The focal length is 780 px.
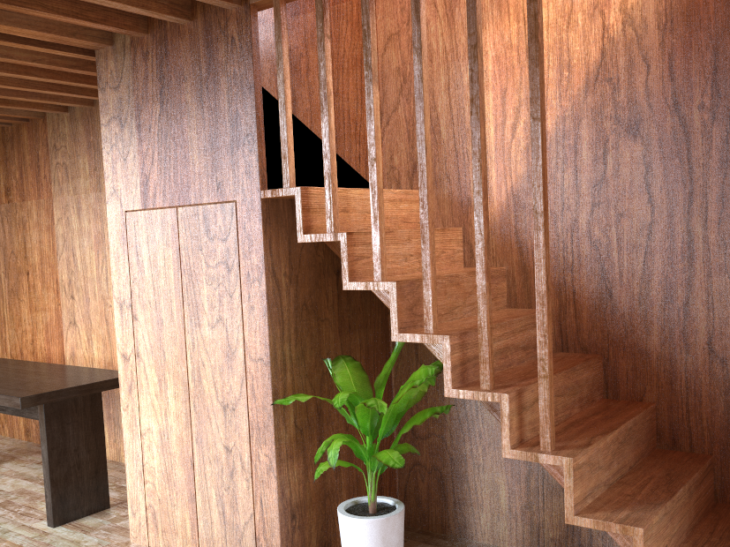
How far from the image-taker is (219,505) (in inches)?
129

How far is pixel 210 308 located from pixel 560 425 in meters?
1.47

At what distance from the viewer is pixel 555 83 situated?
315 cm

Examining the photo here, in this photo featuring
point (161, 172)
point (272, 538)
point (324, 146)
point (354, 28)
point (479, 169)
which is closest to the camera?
point (479, 169)

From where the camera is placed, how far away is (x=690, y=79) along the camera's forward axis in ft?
9.36

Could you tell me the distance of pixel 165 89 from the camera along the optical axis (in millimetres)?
3299

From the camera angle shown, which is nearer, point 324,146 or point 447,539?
point 324,146

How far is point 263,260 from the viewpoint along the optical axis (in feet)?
9.94

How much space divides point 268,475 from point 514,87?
73.6 inches

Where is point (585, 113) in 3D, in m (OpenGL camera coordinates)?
(0.86, 0.62, -3.09)

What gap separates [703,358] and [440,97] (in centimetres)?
153

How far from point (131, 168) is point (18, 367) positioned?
6.07ft

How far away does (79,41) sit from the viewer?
339cm

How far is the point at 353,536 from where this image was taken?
283 centimetres

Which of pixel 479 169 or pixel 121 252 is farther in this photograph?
pixel 121 252

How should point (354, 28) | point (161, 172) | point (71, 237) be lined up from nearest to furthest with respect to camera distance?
1. point (161, 172)
2. point (354, 28)
3. point (71, 237)

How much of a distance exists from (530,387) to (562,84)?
1279mm

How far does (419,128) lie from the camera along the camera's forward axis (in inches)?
103

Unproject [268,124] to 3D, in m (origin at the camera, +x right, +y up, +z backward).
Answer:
(-0.51, 0.79, -4.18)

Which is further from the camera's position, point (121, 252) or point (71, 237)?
point (71, 237)

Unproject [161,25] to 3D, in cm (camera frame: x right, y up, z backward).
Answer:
(-85, 104, -329)

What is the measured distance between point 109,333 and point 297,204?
263cm

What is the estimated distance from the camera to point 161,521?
3523mm
